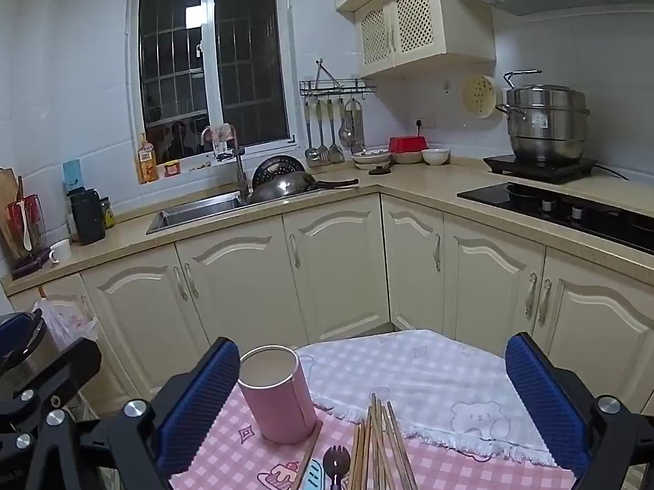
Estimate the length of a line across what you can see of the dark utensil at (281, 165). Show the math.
Real span ≈ 22.8 cm
Edge pixels: (253, 176), (298, 159)
Span in the image = √((298 − 253)² + (176 − 159)²) = 48 px
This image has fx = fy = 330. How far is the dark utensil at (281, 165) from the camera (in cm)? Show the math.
Distance = focal length × real span ÷ span in the image = 330 × 22.8 ÷ 48 = 156.8 cm
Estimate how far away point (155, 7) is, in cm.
114.7
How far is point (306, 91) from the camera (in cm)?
166.5
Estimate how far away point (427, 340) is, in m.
0.537
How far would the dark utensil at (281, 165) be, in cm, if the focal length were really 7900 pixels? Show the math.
Distance = focal length × real span ÷ span in the image = 7900 × 22.8 ÷ 48 = 3752.5 cm
